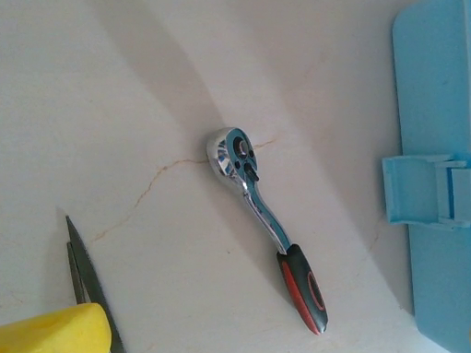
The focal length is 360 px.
Measured from the fingertips, the blue case near (x=462, y=87) is 0.170 m away.
The straight-line distance between the gripper tips and the red-and-black grip near (x=300, y=280) is 0.131 m.
